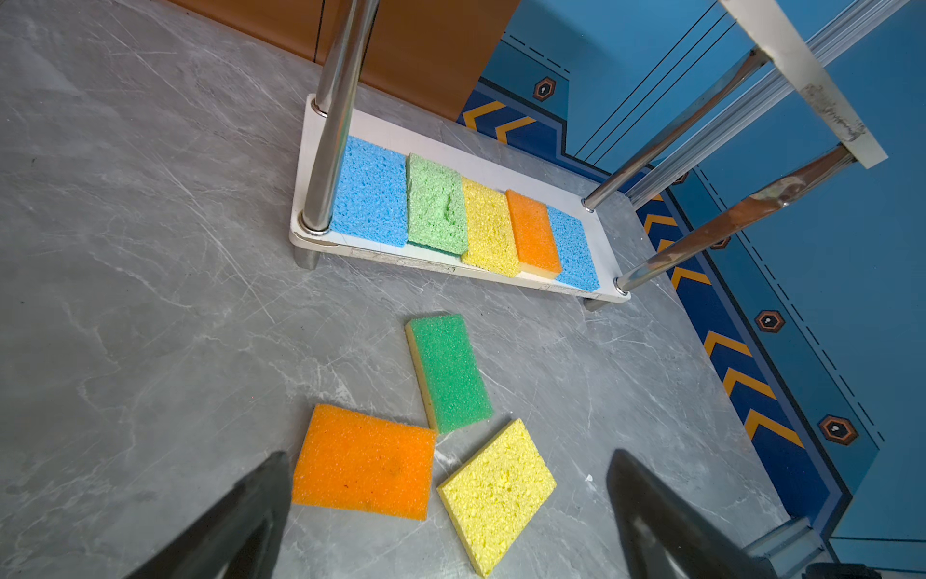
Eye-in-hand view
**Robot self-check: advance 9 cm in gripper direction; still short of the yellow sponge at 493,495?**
Yes.

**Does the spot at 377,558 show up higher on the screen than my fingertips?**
No.

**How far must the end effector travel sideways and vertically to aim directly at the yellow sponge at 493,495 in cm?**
4.4 cm to the right, 23.0 cm down.

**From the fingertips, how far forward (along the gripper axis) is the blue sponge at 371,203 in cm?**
26.9 cm.

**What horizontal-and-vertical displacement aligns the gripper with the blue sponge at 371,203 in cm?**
7.7 cm to the left, 0.8 cm up.

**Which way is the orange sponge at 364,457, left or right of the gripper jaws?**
Left.

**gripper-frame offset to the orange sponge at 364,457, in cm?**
7.1 cm to the left, 16.0 cm down, 12.6 cm forward.

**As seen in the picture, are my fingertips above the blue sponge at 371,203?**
No.

